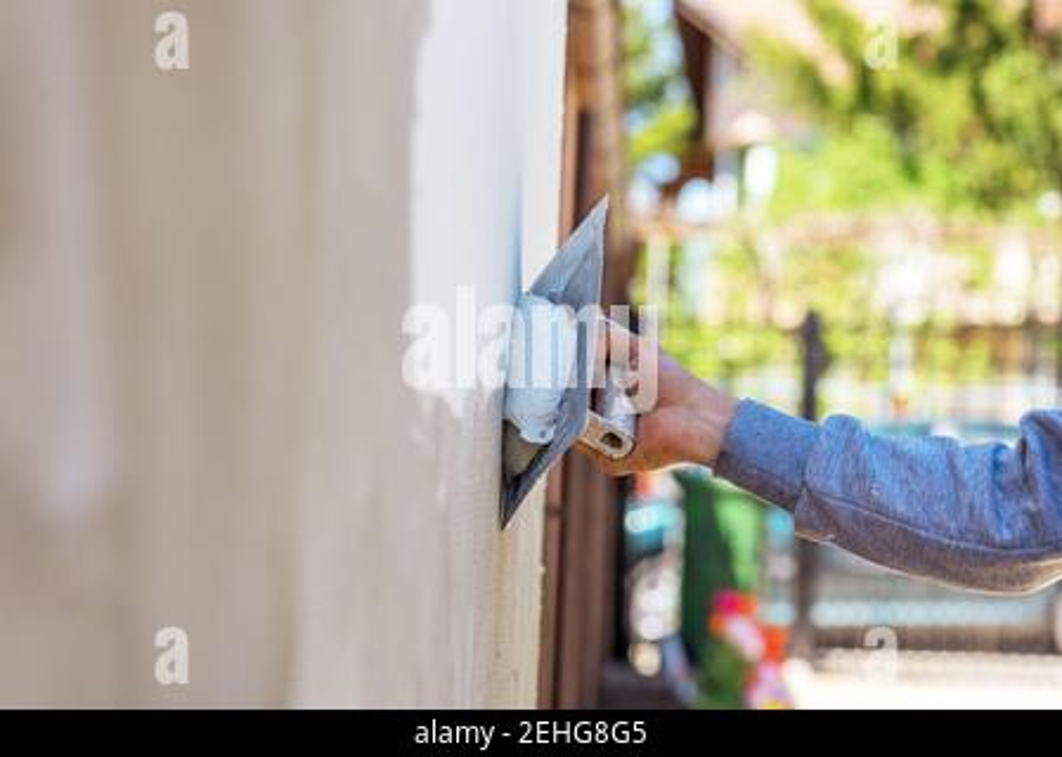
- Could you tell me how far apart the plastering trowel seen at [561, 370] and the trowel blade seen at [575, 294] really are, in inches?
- 3.2 in
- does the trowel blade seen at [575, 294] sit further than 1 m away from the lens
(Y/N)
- Y
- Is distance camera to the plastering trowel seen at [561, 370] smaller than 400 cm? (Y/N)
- Y
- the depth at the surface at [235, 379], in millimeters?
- 1075 mm
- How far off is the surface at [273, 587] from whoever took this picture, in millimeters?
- 1087 mm
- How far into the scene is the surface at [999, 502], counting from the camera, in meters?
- 1.879 m
